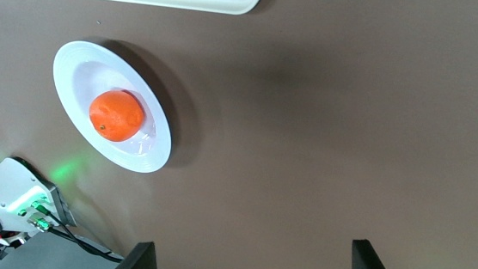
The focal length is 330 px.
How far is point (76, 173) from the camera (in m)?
0.725
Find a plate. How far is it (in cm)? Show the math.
Position in the image: (88, 70)
Edges: (62, 47), (162, 166)
Size in the image = sqrt((162 - 62)^2 + (166 - 47)^2) = 155 px
Physical size ≈ 21.4 cm
Distance = focal length * physical size / size in the image = 330 * 21.4 / 155 = 45.6 cm
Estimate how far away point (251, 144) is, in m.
0.447
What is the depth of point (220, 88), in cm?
41.8
